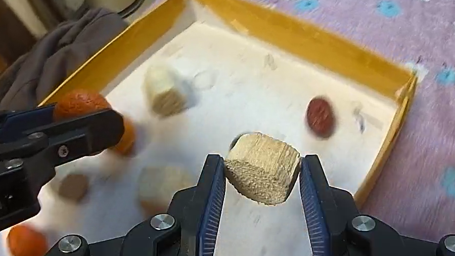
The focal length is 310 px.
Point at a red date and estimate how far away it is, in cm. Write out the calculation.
Location: (321, 118)
Edges: (321, 96), (321, 137)
Size in pixels = 137 − 96 = 41 px
Physical size ≈ 2.8 cm
Distance from the camera = focal length × physical size / size in pixels = 310 × 2.8 / 41 = 21.2 cm
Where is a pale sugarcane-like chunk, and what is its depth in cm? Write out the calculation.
Location: (264, 176)
Edges: (227, 154), (295, 183)
Size in pixels = √((295 − 227)² + (183 − 154)²) = 74 px
Physical size ≈ 2.7 cm
Distance from the camera = focal length × physical size / size in pixels = 310 × 2.7 / 74 = 11.3 cm
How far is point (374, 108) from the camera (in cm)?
21.6
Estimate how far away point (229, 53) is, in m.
0.28
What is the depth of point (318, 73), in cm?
24.3
